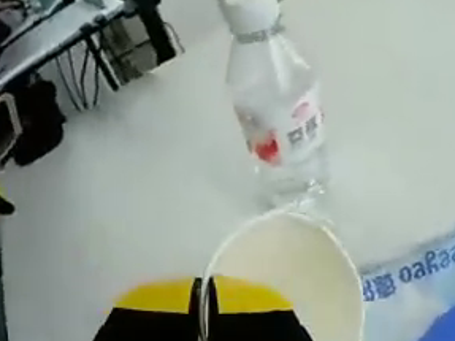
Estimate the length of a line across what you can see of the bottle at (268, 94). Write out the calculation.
Real size ~ 5.6 cm
Edges: (234, 107), (316, 77)
Apparent size = sqrt((316 - 234)**2 + (107 - 77)**2) = 87 px
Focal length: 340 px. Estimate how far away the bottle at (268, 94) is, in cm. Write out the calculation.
Depth = focal length * real size / apparent size = 340 * 5.6 / 87 = 21.9 cm
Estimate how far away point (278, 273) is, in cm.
12.0
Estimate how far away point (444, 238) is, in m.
0.170
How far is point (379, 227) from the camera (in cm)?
22.5
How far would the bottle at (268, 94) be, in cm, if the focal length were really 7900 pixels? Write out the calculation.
Depth = focal length * real size / apparent size = 7900 * 5.6 / 87 = 508.5 cm
